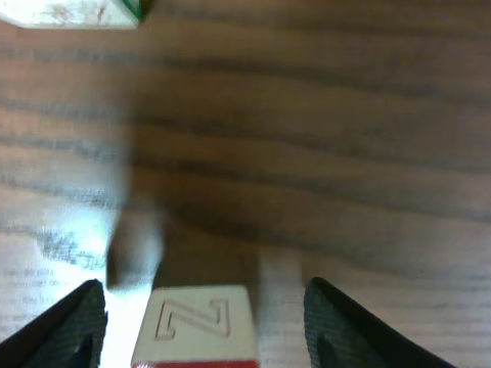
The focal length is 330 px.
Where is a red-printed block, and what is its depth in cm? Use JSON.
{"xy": [197, 335], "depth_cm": 8.1}
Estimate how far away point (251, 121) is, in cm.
9.1
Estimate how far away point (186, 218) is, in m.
0.098
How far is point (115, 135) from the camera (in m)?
0.092
